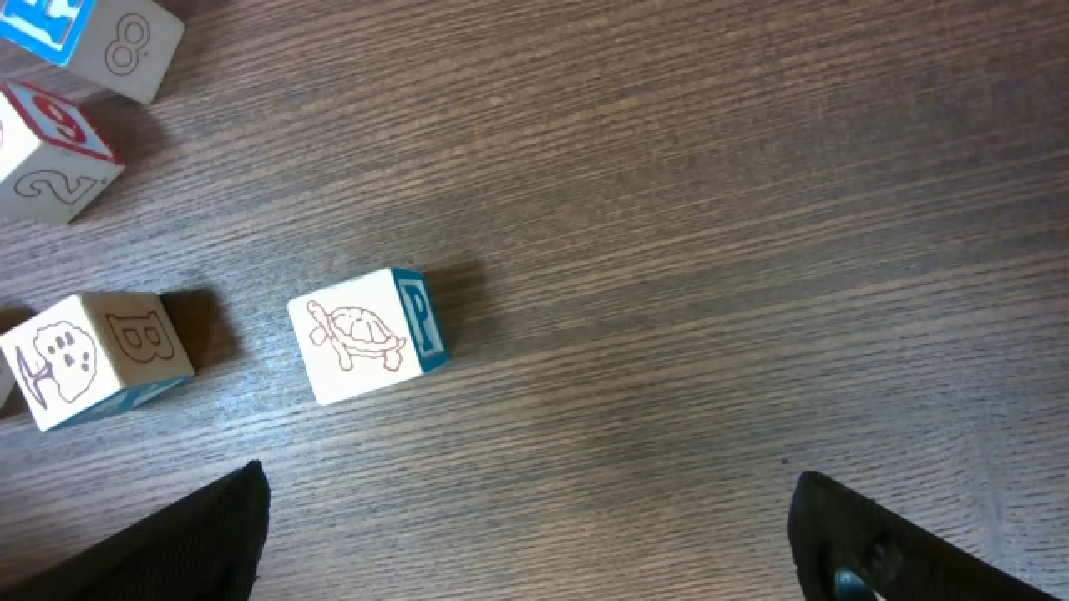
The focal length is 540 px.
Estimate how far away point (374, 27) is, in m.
0.173
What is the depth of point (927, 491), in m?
0.157
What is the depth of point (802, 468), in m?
0.161
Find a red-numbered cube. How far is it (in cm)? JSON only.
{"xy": [50, 151], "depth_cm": 15.7}
